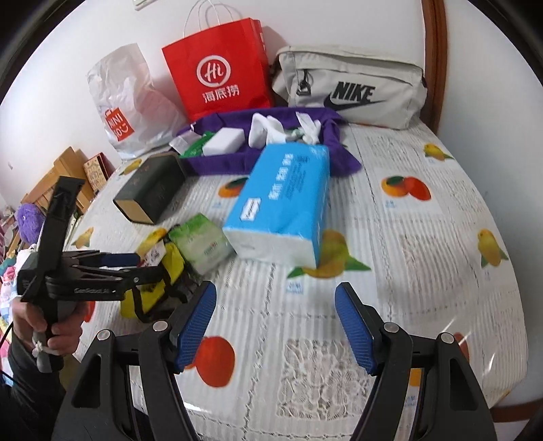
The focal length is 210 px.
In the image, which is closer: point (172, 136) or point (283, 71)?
point (283, 71)

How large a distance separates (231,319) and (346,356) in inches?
4.56

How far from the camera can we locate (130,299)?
186mm

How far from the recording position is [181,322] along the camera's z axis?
0.245 ft

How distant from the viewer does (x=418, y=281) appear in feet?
0.591

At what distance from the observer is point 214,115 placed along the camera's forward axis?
17.97 inches

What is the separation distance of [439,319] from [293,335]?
0.153 meters

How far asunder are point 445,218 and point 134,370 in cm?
44.1

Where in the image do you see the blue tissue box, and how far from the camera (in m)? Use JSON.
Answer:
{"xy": [285, 197], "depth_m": 0.201}

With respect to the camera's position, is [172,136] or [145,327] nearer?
[145,327]

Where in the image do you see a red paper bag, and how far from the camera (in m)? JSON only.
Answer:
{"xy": [221, 78], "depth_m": 0.386}

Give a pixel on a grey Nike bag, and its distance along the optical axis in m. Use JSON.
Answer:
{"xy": [350, 88], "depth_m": 0.341}

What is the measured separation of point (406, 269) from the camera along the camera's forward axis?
0.191m

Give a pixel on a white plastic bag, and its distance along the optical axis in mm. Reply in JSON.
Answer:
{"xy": [129, 102], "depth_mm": 338}

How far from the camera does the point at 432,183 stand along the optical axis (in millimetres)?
264

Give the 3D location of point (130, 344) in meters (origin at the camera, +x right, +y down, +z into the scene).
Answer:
(-0.059, 0.047, 0.060)

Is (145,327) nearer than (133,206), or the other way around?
(145,327)

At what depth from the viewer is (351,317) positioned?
0.087 metres

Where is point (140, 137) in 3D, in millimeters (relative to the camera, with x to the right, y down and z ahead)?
(-357, -246, 425)

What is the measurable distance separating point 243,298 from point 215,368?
0.079 meters

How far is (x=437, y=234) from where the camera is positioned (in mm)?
209
